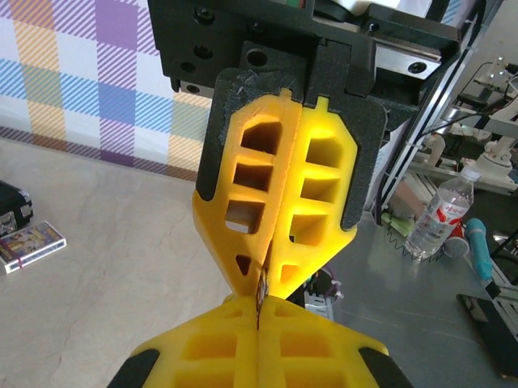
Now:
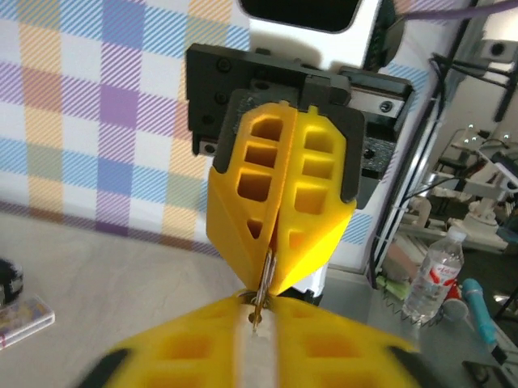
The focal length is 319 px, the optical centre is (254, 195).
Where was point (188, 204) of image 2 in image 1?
[193, 135]
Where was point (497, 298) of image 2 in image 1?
[496, 238]
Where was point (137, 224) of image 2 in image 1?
[142, 154]
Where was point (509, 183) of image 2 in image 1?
out of view
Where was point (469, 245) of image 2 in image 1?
[479, 185]
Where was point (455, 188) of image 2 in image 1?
[475, 125]
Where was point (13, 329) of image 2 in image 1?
[27, 251]
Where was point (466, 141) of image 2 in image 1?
[492, 75]
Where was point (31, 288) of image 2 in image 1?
[40, 213]
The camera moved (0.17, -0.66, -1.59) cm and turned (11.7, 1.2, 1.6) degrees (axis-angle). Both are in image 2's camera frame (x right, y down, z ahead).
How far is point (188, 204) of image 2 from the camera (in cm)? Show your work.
Same point in image 1: (193, 135)
Lens distortion: small
Corrected for the turn = (193, 135) rotated by (-11.7, -1.2, -1.6) degrees = (186, 203)
Shift in x = 186 − 188 = -2 px, too small to triangulate
Depth ≈ 81.6 cm
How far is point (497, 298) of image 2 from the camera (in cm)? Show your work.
Same point in image 1: (496, 238)
Lens distortion: small
Corrected for the turn = (496, 238) rotated by (-11.7, -1.2, -1.6) degrees = (499, 299)
Shift in x = 499 − 497 = 2 px, too small to triangulate
Depth ≈ 240.4 cm
